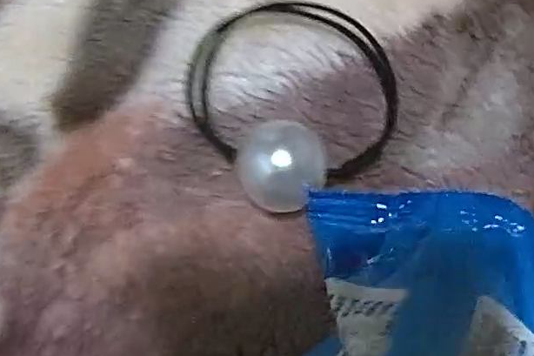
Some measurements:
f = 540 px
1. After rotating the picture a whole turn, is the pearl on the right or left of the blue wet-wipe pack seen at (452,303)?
left
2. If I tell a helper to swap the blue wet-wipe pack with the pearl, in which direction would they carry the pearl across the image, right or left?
right
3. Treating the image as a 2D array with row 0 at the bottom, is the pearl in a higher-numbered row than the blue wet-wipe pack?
yes
